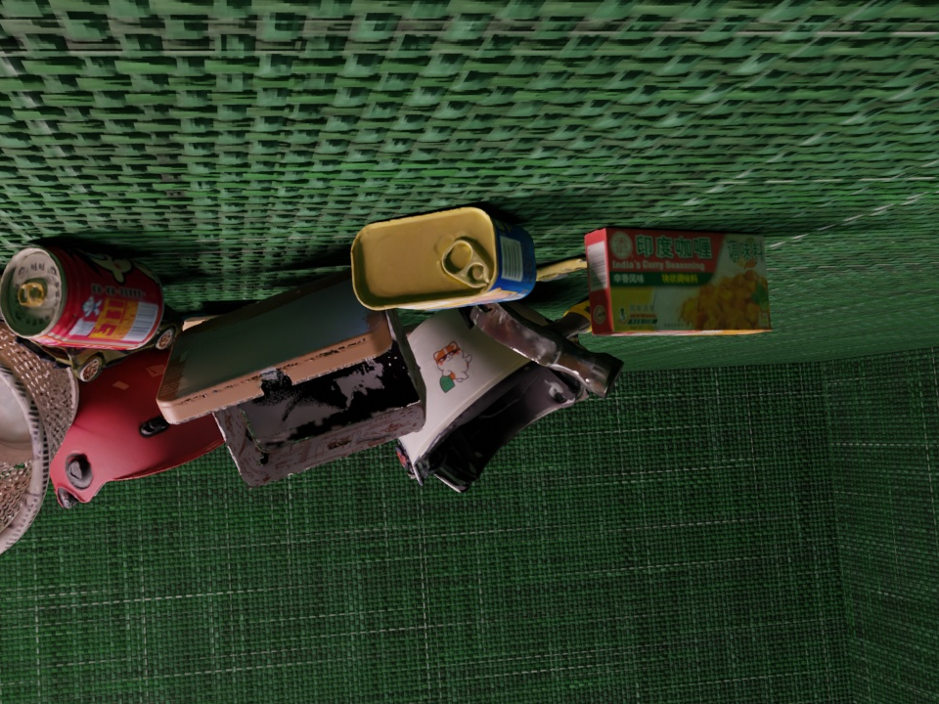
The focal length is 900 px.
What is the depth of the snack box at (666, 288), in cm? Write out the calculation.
Opposite edges: (587, 281), (768, 281)
Physical span ≈ 13.7 cm
Span in the image = 768 - 587 = 181 px
Depth = focal length * physical span / span in the image = 900 * 13.7 / 181 = 68.1 cm
